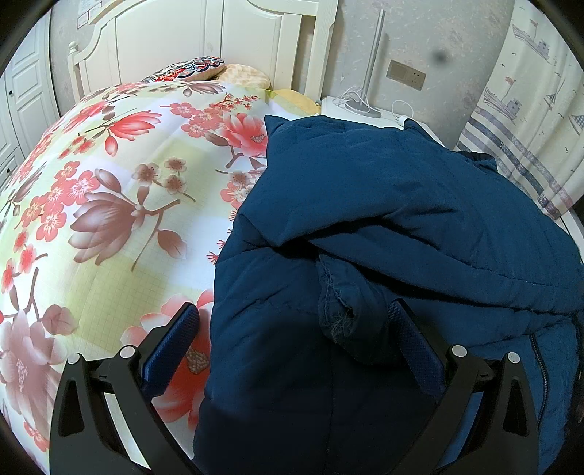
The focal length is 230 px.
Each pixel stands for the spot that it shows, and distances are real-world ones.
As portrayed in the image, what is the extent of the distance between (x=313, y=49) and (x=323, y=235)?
0.90m

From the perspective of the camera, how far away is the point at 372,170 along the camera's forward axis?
108 mm

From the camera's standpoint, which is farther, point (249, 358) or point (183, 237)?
point (183, 237)

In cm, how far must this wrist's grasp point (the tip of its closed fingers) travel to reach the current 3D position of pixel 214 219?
7.7

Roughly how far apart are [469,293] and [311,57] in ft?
3.04

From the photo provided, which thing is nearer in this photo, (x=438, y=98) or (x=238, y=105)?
(x=238, y=105)

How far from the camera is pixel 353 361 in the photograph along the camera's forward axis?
8.4 cm

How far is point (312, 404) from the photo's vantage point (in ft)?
0.23

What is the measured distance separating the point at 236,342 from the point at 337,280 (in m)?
0.05

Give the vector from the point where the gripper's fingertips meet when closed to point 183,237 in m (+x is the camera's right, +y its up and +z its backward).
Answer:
(-0.070, 0.037, -0.003)

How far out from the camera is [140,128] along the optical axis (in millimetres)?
147

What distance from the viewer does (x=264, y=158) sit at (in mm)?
207

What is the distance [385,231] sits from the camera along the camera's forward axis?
0.326ft

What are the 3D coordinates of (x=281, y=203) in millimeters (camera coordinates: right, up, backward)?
(-5, 18, -105)

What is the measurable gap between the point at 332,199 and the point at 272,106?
0.25 metres

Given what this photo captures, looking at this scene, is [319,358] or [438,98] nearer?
[319,358]

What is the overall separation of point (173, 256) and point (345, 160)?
0.11 m

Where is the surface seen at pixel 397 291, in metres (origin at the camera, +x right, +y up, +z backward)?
(0.052, -0.025, -0.102)

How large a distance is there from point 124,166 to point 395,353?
0.20 m

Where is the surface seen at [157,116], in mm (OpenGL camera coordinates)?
(-129, 119, -162)

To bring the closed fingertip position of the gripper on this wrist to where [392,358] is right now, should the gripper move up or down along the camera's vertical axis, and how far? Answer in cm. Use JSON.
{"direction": "down", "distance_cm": 1.8}

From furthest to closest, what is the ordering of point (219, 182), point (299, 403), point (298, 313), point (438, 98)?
point (438, 98) > point (219, 182) > point (298, 313) > point (299, 403)

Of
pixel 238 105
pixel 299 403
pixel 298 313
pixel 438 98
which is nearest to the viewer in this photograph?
pixel 299 403

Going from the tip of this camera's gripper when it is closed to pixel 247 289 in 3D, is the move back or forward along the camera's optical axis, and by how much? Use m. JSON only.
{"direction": "back", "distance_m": 0.035}

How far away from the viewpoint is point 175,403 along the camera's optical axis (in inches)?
3.09

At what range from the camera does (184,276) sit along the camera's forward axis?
0.399 ft

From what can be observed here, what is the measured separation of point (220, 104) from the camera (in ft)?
0.70
